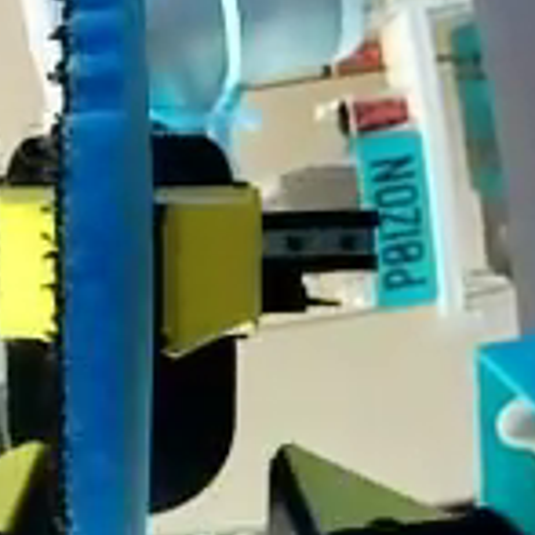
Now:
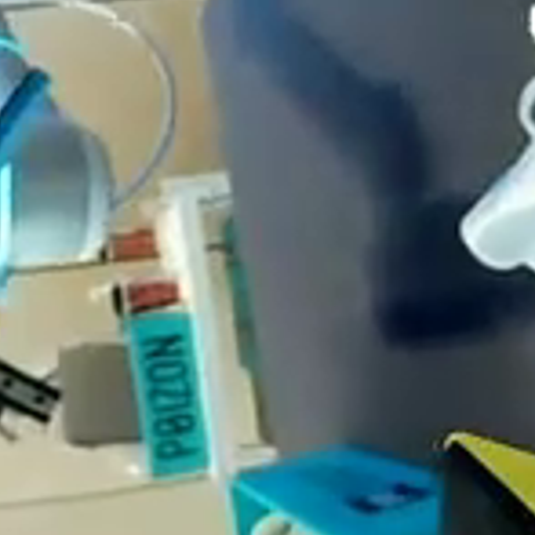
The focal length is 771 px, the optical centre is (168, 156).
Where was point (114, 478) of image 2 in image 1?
[337, 307]
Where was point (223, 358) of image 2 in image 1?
[454, 180]
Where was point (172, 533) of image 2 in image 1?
[398, 368]
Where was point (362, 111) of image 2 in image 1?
out of view
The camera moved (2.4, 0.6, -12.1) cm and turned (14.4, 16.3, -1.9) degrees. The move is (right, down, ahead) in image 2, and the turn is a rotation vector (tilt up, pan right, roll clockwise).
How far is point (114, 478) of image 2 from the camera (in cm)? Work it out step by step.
Match in image 1: (337, 307)
Lens distortion: too large to triangulate
Depth by eye ≈ 239.1 cm
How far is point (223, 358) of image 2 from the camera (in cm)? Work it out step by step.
Match in image 1: (454, 180)
Lens distortion: too large to triangulate
Depth by eye ≈ 187.7 cm
